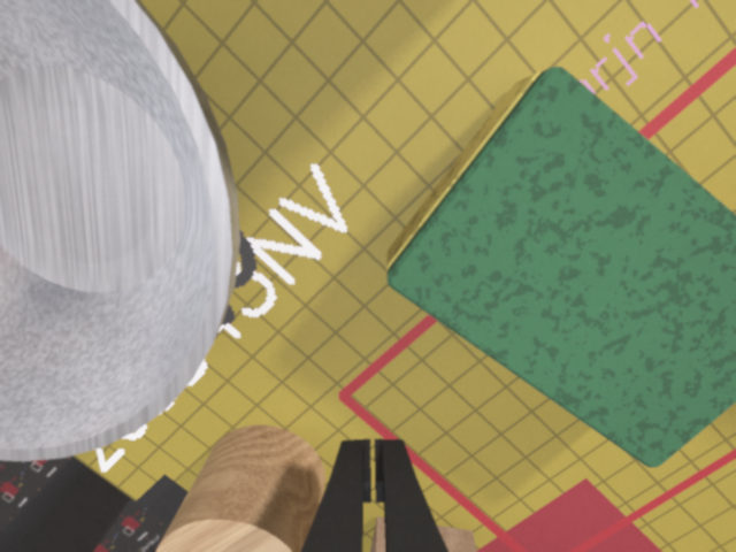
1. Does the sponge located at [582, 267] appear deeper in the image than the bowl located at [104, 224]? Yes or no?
no
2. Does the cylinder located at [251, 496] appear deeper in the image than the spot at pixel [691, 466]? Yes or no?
no
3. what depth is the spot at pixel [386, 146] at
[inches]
4.4in
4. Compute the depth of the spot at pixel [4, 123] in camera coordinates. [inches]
4.4in
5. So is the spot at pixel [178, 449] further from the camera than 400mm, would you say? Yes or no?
no
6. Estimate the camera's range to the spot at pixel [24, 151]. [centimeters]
11.3cm
